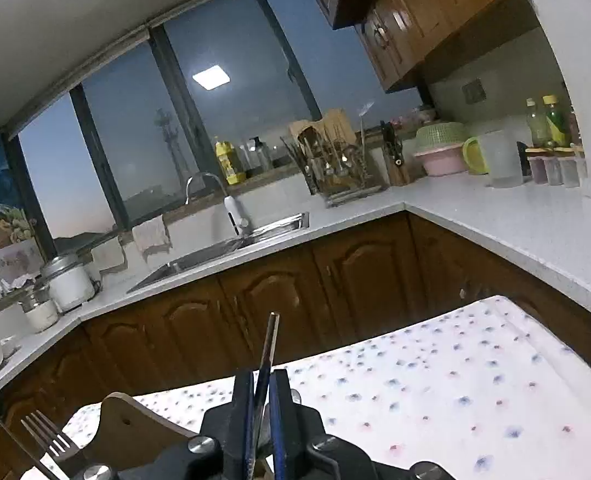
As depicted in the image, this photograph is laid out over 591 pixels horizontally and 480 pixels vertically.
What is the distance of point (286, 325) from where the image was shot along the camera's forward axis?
123.6cm

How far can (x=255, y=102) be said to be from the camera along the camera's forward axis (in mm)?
1791

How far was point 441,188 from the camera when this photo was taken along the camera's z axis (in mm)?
1142

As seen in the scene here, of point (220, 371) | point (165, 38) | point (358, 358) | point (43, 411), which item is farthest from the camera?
point (165, 38)

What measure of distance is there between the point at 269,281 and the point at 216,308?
0.23 meters

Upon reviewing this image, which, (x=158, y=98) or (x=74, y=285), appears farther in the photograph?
(x=158, y=98)

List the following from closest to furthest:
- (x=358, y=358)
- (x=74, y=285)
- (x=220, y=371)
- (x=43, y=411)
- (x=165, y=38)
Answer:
(x=358, y=358), (x=43, y=411), (x=220, y=371), (x=74, y=285), (x=165, y=38)

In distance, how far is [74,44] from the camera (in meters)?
1.45

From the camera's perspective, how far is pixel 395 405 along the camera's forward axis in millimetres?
319

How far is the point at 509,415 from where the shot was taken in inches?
9.32

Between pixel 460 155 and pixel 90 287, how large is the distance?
1.97m

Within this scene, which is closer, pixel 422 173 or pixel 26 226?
pixel 422 173

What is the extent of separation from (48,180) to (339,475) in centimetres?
254.7

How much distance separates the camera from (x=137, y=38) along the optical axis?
1.66 meters

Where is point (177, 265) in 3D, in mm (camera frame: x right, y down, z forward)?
(-571, 117, 1575)

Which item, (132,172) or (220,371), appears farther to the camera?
(132,172)

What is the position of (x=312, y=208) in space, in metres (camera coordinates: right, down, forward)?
(0.087, -0.157, 1.675)

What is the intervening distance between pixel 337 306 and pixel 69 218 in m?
1.86

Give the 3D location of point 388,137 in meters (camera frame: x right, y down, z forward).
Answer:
(0.418, -0.462, 1.418)

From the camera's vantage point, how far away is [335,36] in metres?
1.67

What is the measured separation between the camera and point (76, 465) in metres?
0.15

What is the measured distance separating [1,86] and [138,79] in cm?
92.2

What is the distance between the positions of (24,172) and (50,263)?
3.164 feet
